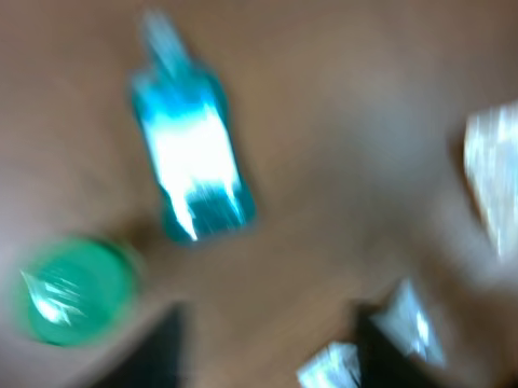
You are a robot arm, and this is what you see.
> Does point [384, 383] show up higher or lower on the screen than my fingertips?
Point [384, 383] is lower in the 2D image.
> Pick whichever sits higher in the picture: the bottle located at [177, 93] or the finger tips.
The bottle located at [177, 93] is higher in the picture.
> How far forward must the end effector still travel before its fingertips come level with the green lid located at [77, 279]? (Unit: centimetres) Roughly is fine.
10 centimetres or so.
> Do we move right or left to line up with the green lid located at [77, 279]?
Confirmed: left.
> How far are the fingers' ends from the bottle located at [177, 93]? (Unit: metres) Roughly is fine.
About 0.24 metres straight-line.
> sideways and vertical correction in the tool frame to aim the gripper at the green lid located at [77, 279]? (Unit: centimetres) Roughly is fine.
The gripper should go 12 centimetres to the left and 7 centimetres down.
